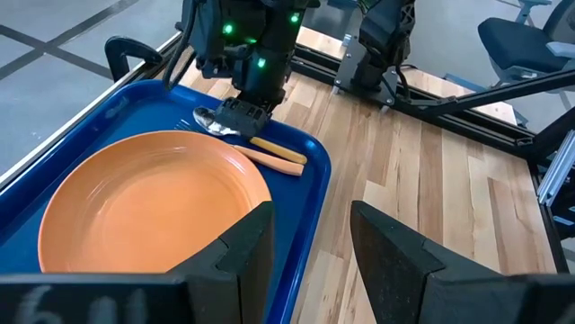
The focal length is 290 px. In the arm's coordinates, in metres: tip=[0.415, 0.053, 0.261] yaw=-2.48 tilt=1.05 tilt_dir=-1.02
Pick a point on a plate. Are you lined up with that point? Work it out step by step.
Plate: at (166, 187)
Going straight down, the gripper lands: below the picture
Offset right in the picture ≈ -0.133 m
Offset up in the picture ≈ 0.172 m
Picture right, in the arm's axes = (cos(yaw), sin(yaw)) = (cos(-2.48), sin(-2.48)) = (-0.789, -0.614)
Picture up, in the arm's axes = (-sin(yaw), cos(yaw)) = (0.614, -0.789)
Move = offset right · picture right + offset up · picture up = -0.133 · (-0.789, -0.614) + 0.172 · (0.614, -0.789) = (0.211, -0.054) m
Target = tip + move = (0.415, 0.053) + (0.211, -0.054) = (0.626, -0.001) m
Length of the move = √(0.211² + (-0.054)²) = 0.218 m
Lined up (within 0.02 m)? 0.218 ≥ 0.02, so no
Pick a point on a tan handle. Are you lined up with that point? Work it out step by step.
Tan handle: at (270, 147)
Going straight down, the gripper lands: below the picture
Offset right in the picture ≈ 0.004 m
Offset up in the picture ≈ 0.264 m
Picture right, in the arm's axes = (cos(yaw), sin(yaw)) = (cos(-2.48), sin(-2.48)) = (-0.789, -0.614)
Picture up, in the arm's axes = (-sin(yaw), cos(yaw)) = (0.614, -0.789)
Move = offset right · picture right + offset up · picture up = 0.004 · (-0.789, -0.614) + 0.264 · (0.614, -0.789) = (0.159, -0.211) m
Target = tip + move = (0.415, 0.053) + (0.159, -0.211) = (0.574, -0.158) m
Length of the move = √(0.159² + (-0.211)²) = 0.264 m
Lined up (within 0.02 m)? 0.264 ≥ 0.02, so no
